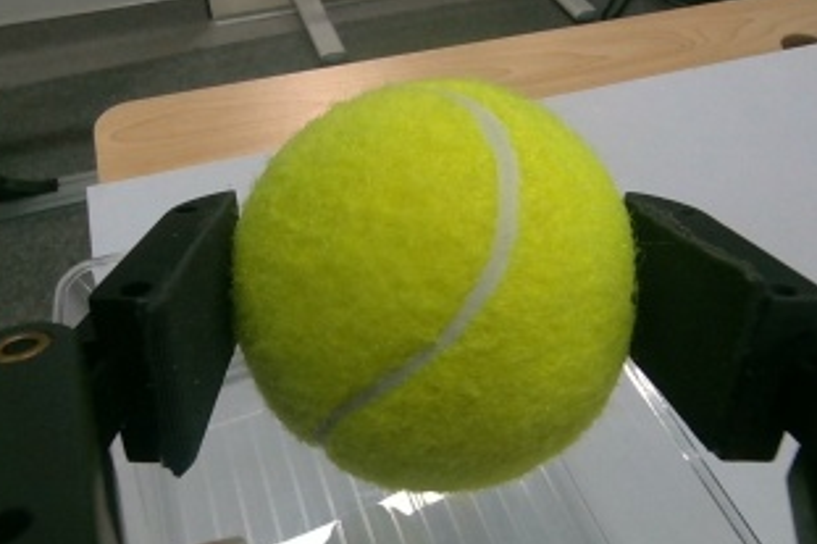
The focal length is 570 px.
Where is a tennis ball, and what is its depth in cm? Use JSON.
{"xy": [434, 258], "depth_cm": 7.9}
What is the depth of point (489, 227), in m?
0.079
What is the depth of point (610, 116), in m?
0.363
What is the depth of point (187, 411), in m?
0.082
